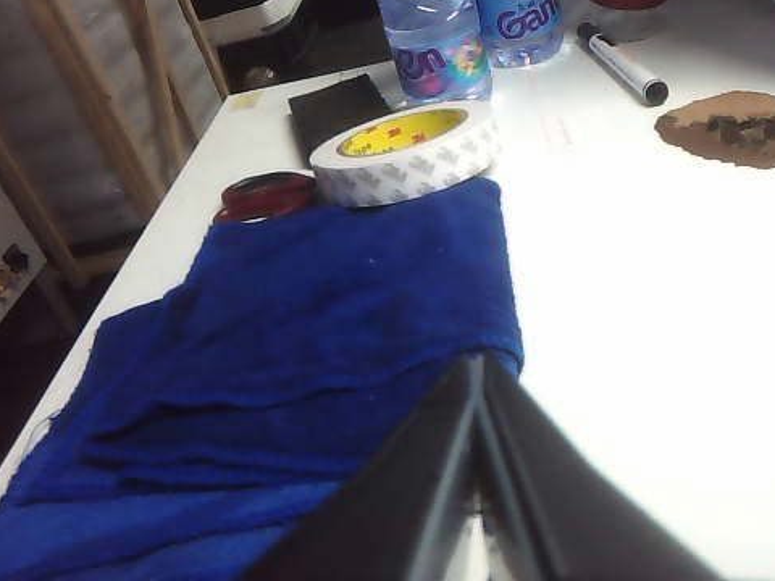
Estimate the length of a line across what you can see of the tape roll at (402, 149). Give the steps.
True size ≈ 10.9 cm
Edge pixels: (319, 184), (497, 125)
Apparent size = √((497 - 319)² + (184 - 125)²) = 188 px
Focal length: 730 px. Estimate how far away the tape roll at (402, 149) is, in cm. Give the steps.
Depth = focal length × true size / apparent size = 730 × 10.9 / 188 = 42.3 cm
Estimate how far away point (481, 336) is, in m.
0.298
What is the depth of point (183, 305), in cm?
36.2
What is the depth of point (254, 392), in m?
0.297
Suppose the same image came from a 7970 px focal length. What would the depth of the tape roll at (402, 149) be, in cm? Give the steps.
Depth = focal length × true size / apparent size = 7970 × 10.9 / 188 = 462.1 cm
